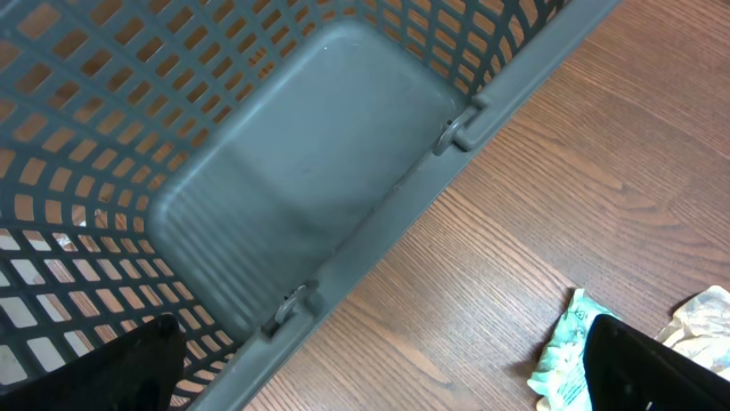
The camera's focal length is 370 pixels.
[request] How much more must the gripper move forward for its fingers to be level with the teal packet at (556,381)? Answer in a sentence.
[reply] That'd be 17.7cm.
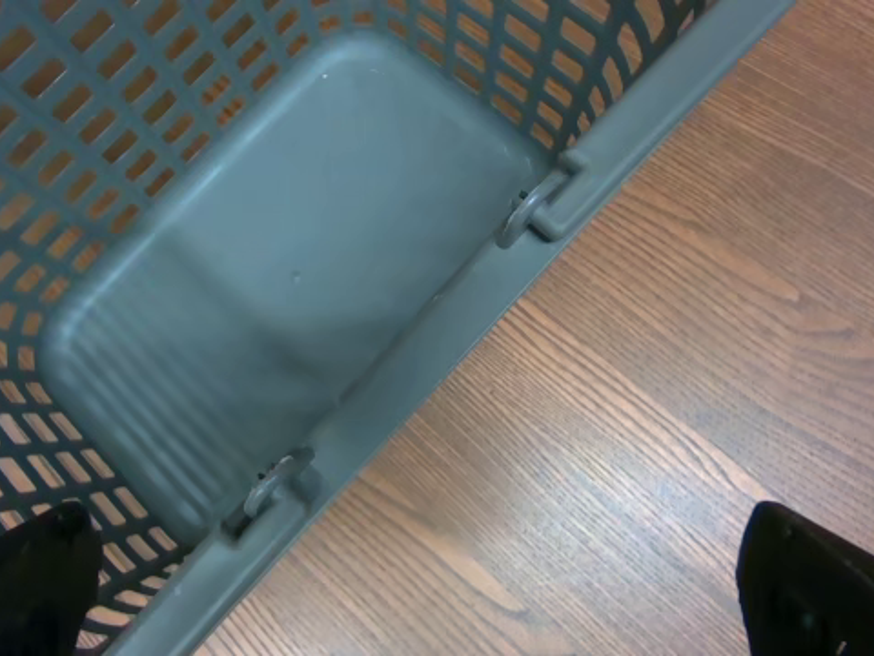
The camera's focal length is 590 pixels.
[request] How much more must the gripper move forward for its fingers to be level with the grey basket at (188,217)? Answer in a sentence.
[reply] That'd be 37.0cm.
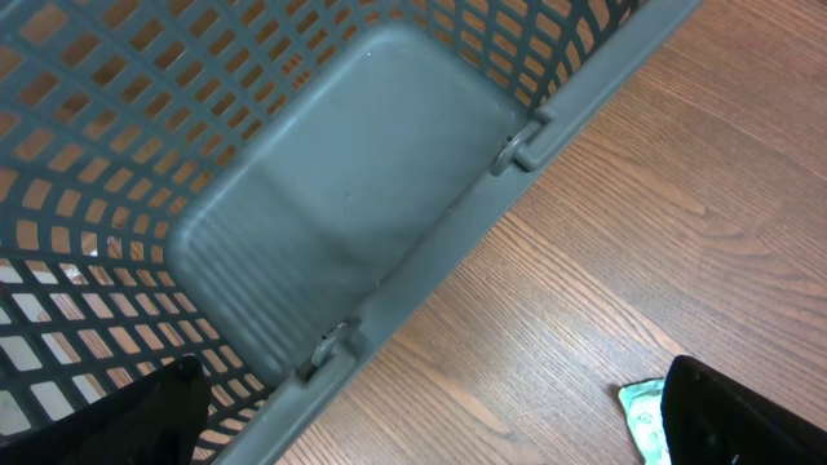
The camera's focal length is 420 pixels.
[request] How much more must the gripper move forward for its fingers to be level with the grey basket at (272,154)? Answer in a sentence.
[reply] That'd be 37.0cm.
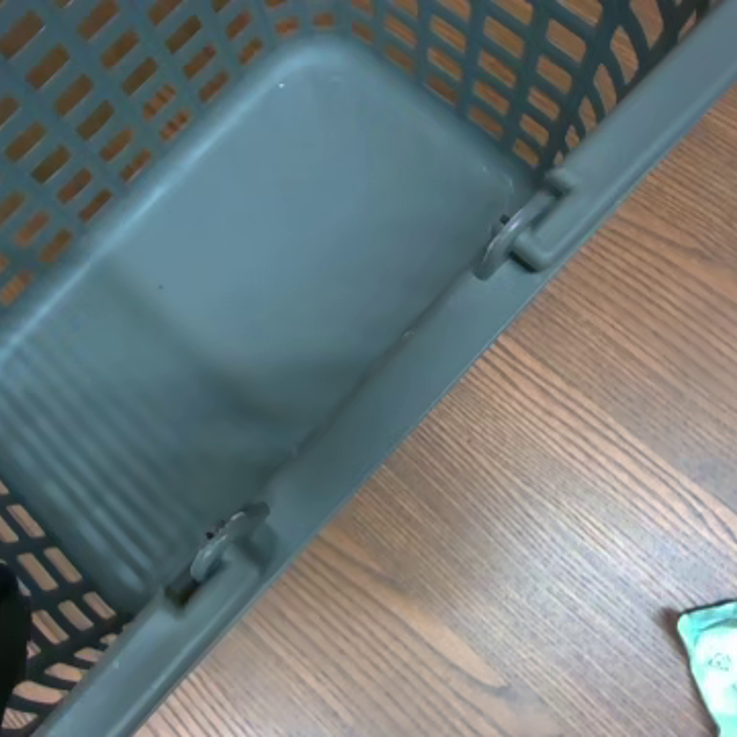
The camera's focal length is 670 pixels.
[request] How much more must the gripper move forward for its fingers to be level with the grey basket at (87,338)? Answer in a sentence.
[reply] That'd be 33.4cm.
